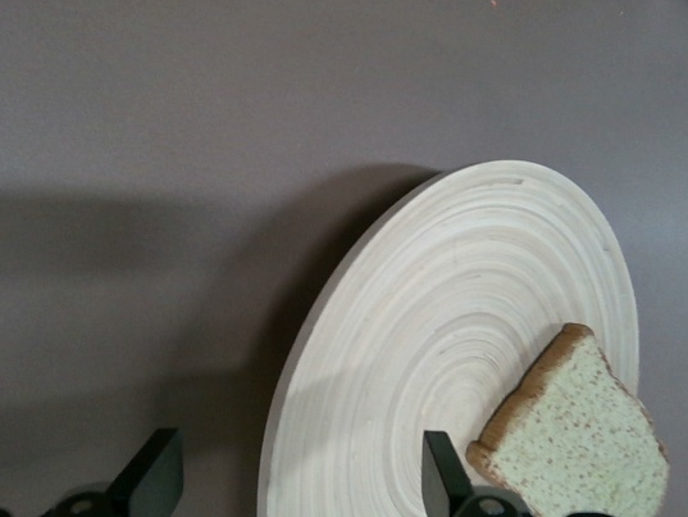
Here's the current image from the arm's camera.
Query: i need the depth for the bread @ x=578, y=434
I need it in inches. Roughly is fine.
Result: I'd estimate 13 inches.
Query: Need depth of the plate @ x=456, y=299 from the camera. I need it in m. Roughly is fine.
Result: Estimated at 0.28 meters.
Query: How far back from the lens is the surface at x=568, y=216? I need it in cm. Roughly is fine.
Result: Approximately 30 centimeters.
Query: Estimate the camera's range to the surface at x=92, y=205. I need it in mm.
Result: It's about 184 millimeters away.
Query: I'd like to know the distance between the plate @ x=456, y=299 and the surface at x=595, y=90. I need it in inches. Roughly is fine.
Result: Estimated: 9 inches.
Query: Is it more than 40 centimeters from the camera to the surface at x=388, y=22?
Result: nope
